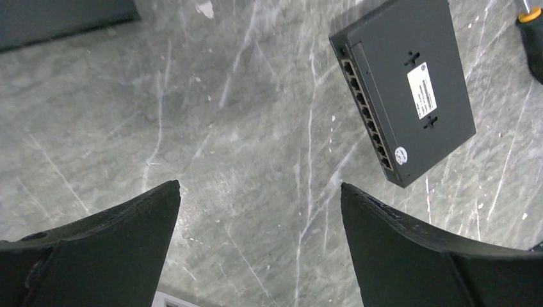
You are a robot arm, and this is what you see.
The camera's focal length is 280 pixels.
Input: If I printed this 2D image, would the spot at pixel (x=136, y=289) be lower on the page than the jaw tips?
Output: Yes.
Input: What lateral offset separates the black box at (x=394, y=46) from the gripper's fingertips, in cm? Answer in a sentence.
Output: In the left-right direction, the black box at (x=394, y=46) is displaced from the claw by 10.5 centimetres right.
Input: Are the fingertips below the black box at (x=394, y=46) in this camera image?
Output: Yes.
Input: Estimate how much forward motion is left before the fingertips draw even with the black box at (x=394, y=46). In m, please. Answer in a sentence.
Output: The forward distance from the fingertips along the gripper's pointing direction to the black box at (x=394, y=46) is 0.129 metres.
